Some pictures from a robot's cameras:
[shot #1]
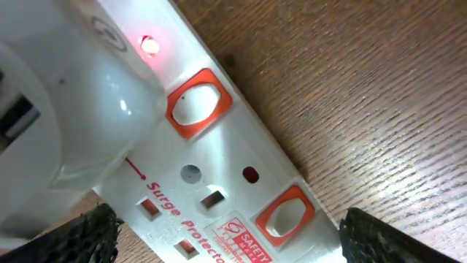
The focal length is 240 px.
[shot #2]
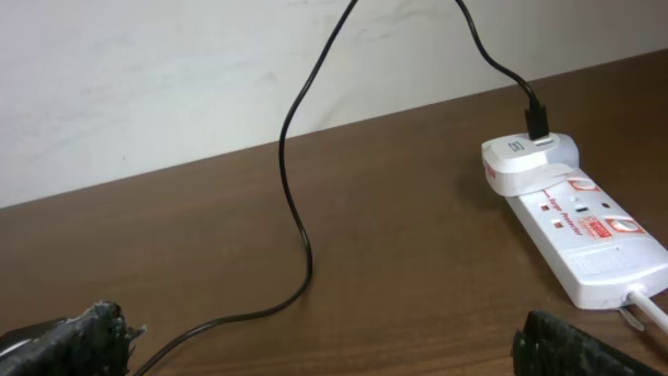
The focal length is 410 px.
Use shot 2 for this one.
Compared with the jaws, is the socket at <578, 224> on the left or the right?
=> Right
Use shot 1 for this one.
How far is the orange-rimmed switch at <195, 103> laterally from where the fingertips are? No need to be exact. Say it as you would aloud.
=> Left by one centimetre
